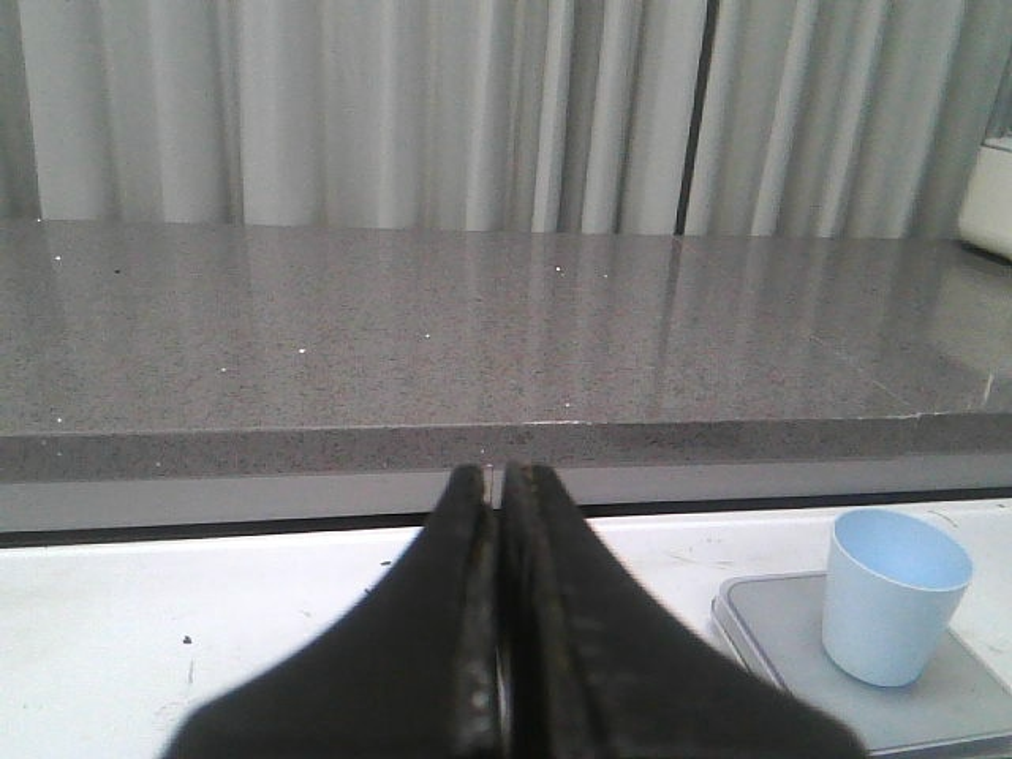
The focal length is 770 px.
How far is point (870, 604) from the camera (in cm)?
44.0
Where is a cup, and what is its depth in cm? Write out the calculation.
Pixel: (894, 595)
Opposite edges: (865, 681), (912, 517)
Size in the image = √((912 − 865)² + (681 − 517)²) = 171 px
True size ≈ 10.2 cm
Distance = focal length × true size ÷ size in the image = 770 × 10.2 ÷ 171 = 45.9 cm
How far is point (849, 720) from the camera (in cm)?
44.2
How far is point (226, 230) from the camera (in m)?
1.12
